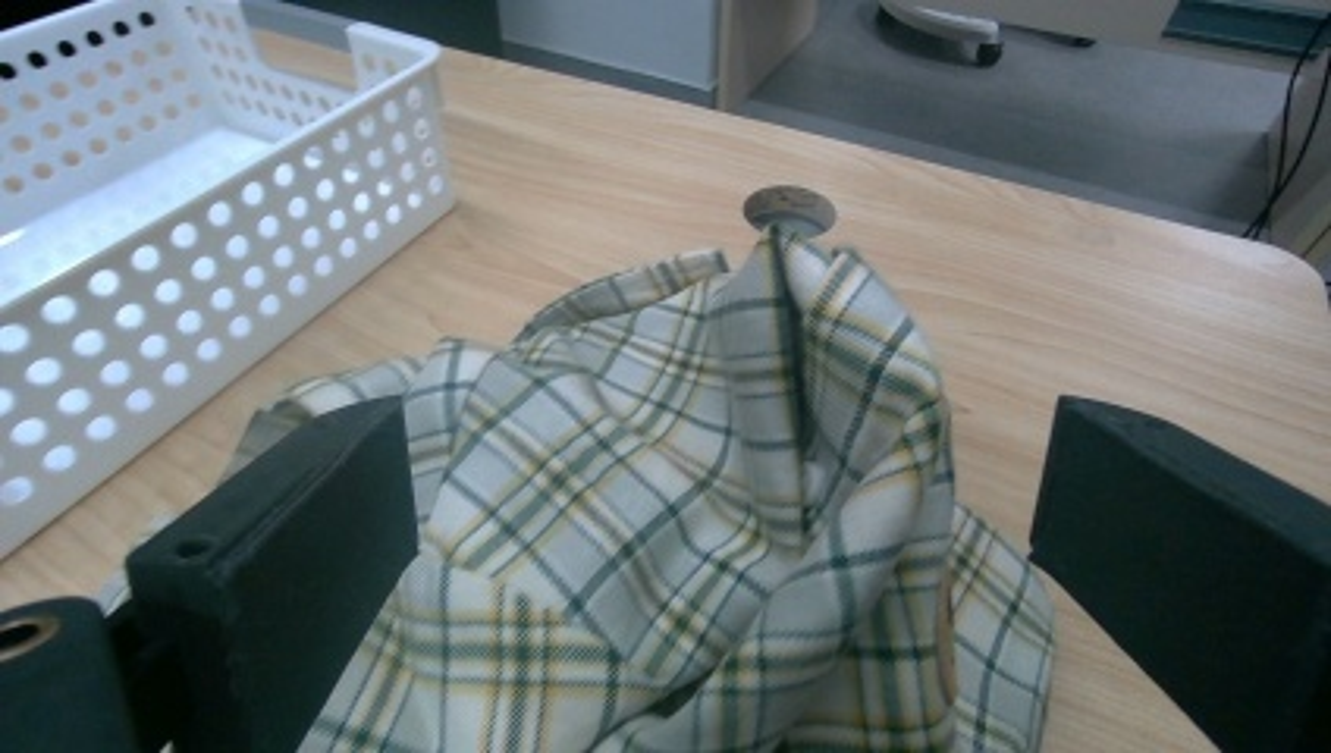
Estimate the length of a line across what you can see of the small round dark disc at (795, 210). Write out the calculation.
Actual size ≈ 4.9 cm
Opposite edges: (746, 204), (836, 216)
Size in the image = sqrt((836 - 746)^2 + (216 - 204)^2) = 91 px
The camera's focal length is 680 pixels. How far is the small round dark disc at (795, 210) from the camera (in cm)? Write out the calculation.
Distance from the camera = focal length * actual size / size in the image = 680 * 4.9 / 91 = 36.6 cm
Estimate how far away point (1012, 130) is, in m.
1.60
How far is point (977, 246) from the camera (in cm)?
34.6
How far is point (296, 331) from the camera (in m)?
0.30
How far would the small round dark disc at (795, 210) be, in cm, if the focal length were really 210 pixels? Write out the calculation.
Distance from the camera = focal length * actual size / size in the image = 210 * 4.9 / 91 = 11.3 cm
